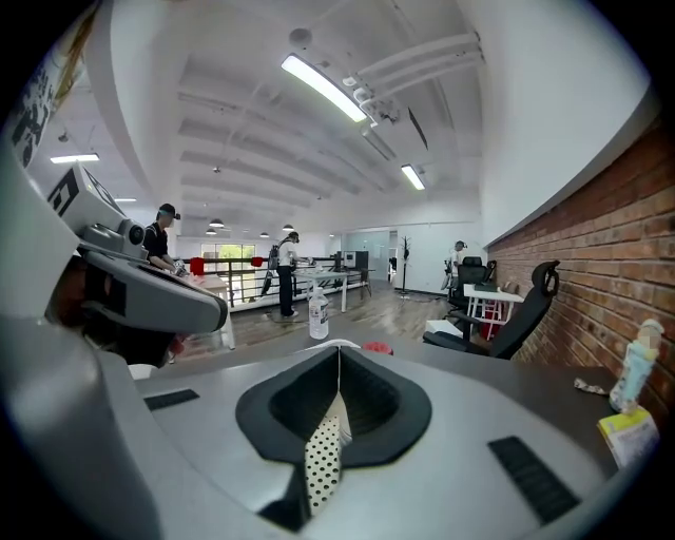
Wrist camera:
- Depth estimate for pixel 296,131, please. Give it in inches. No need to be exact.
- Estimated at 97 in.
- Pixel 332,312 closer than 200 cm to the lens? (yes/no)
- no
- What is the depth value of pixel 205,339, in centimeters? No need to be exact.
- Its depth is about 162 cm.
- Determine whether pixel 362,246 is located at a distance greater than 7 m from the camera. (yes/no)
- no
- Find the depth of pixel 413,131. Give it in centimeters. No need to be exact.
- About 163 cm.
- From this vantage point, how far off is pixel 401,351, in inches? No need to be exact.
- Roughly 19 in from the viewpoint.
